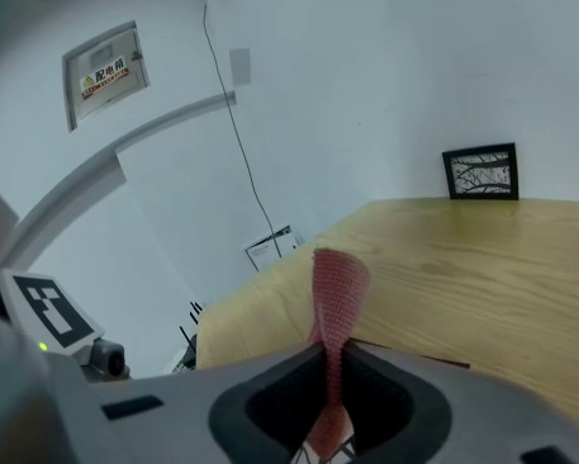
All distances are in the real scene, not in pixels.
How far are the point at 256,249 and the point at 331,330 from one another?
3.177 feet

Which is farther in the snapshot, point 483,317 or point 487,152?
point 487,152

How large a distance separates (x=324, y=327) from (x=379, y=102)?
0.509m

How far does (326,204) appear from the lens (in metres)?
0.833

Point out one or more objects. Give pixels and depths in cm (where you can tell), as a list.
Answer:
- sign (105, 72)
- pink cloth (336, 298): 10.4 cm

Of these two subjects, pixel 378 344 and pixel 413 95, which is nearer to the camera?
pixel 378 344

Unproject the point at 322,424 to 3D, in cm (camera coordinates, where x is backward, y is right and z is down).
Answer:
(-7.9, 1.3, 11.1)

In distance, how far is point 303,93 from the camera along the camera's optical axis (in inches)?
24.10

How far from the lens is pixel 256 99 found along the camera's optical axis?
0.944 meters

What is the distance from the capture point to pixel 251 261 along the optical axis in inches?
41.61

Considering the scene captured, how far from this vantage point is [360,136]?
49.6cm

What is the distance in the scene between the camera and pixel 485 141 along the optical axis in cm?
21.7

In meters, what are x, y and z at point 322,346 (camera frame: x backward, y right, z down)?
(-0.093, 0.016, 0.063)

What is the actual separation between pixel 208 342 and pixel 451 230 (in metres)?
0.450

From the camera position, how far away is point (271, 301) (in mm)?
322

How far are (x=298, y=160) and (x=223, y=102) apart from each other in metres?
0.546

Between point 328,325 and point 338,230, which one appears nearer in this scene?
point 328,325

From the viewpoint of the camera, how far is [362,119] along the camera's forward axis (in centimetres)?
45.9
